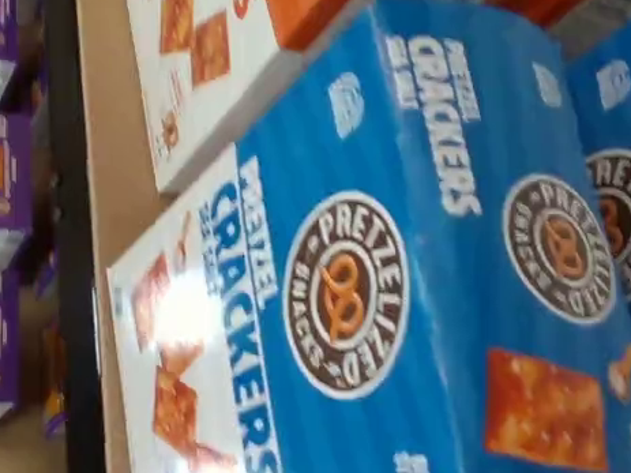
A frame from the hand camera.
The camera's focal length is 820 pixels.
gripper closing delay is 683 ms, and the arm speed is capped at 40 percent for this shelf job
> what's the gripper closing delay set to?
the gripper closing delay is set to 683 ms.
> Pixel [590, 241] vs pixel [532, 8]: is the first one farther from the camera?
nope
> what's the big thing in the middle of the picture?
it's a blue and white box of pretzel crackers.
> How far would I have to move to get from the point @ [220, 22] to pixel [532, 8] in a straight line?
13 centimetres
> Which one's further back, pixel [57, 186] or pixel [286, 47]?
pixel [57, 186]
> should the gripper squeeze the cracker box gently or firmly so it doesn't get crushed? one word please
gently
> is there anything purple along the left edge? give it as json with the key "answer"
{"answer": "yes"}
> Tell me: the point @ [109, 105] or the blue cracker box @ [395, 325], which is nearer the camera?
the blue cracker box
